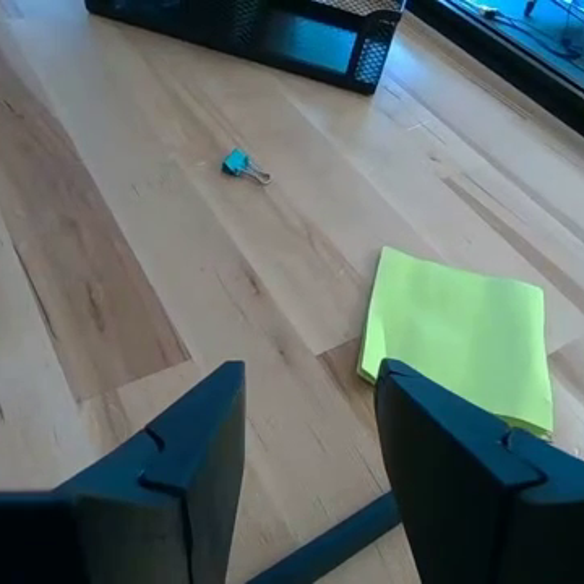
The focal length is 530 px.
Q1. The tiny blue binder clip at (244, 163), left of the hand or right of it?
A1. left

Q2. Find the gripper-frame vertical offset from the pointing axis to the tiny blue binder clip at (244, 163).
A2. up: 0.9 inches

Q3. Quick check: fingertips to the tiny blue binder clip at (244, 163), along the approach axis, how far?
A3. 7.3 inches

